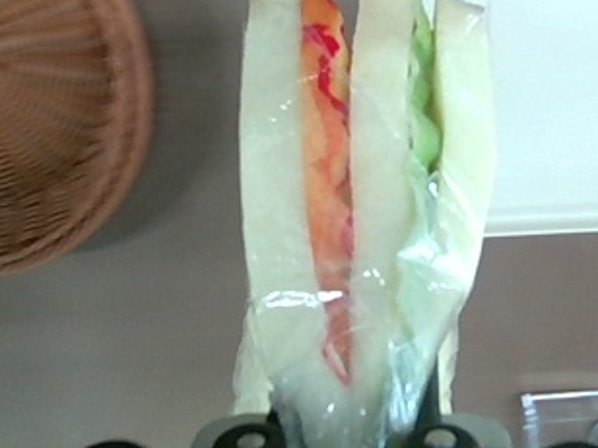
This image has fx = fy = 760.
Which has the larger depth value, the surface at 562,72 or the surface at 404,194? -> The surface at 562,72
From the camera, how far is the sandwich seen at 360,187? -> 13.8cm
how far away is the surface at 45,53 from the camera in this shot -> 52.1cm
